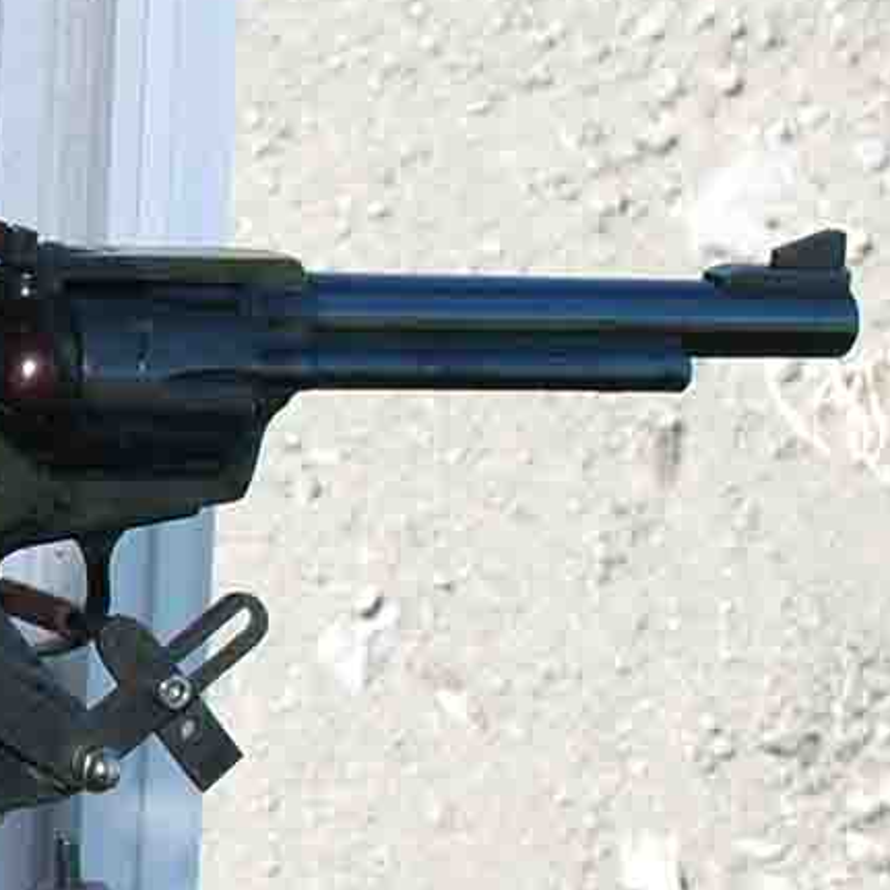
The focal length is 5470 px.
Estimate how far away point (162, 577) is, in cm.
179.2
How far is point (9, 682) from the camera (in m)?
1.403
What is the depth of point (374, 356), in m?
1.452
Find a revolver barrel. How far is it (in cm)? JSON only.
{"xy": [566, 329], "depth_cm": 145.8}
